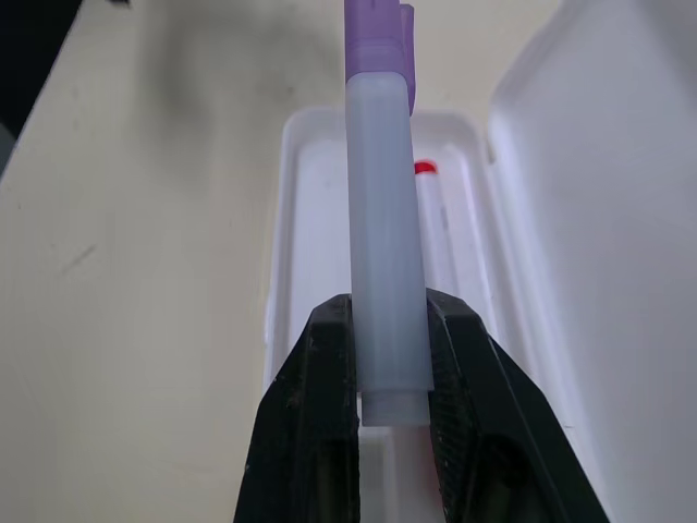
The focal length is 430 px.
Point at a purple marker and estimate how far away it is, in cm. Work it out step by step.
Position in the image: (379, 208)
Edges: (349, 214), (418, 211)
Size in pixels = √((418 − 349)² + (214 − 211)²) = 69 px
Actual size ≈ 1.5 cm
Distance from the camera = focal length × actual size ÷ size in pixels = 430 × 1.5 ÷ 69 = 9.3 cm
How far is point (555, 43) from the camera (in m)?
0.17
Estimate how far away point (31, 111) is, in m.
0.23
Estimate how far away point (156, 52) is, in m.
0.25
